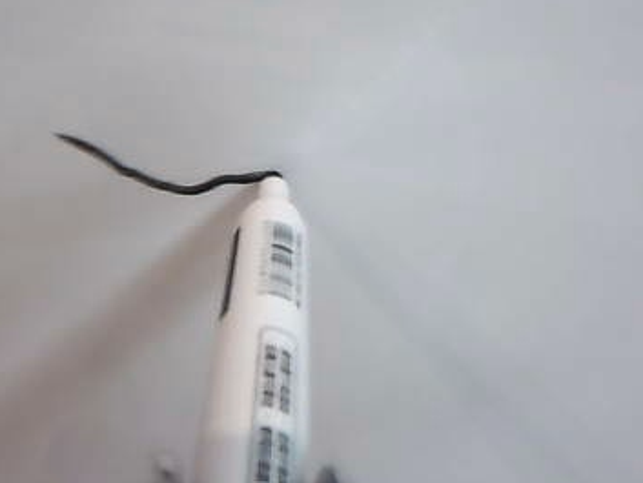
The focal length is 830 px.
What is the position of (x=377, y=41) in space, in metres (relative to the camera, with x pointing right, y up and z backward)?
(0.018, 0.064, -0.261)

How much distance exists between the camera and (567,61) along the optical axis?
262mm

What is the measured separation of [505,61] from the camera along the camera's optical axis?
261 millimetres

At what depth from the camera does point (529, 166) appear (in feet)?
0.843

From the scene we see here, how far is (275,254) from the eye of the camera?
0.455 feet

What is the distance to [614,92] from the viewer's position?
260 mm

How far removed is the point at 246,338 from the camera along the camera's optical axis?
11.6cm

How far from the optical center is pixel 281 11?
26.2cm

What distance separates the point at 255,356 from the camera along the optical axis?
4.45 inches

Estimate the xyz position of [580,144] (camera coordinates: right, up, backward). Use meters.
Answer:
(0.081, 0.030, -0.256)

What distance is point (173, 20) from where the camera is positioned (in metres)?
0.261

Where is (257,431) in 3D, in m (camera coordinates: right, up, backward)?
(-0.008, -0.022, -0.101)
